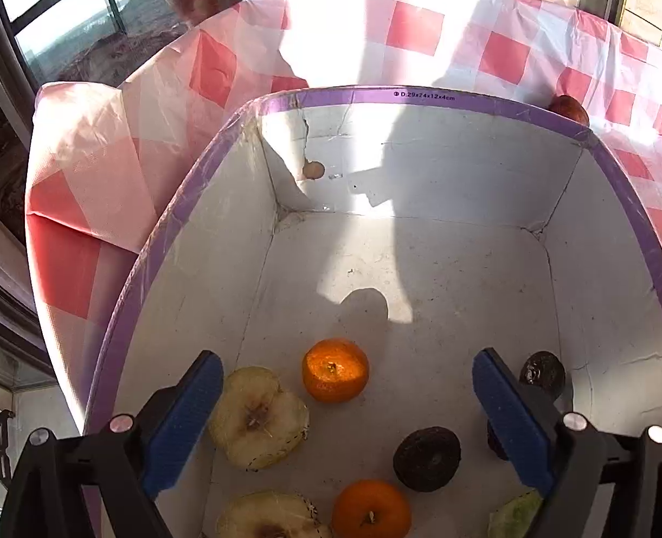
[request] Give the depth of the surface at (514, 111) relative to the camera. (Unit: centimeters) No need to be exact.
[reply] 18
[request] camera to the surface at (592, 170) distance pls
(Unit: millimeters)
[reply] 167
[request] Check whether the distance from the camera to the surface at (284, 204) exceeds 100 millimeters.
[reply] Yes.
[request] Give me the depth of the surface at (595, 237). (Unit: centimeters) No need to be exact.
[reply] 17
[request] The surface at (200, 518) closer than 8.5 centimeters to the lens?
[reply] No.
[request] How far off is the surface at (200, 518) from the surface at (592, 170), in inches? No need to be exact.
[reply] 14
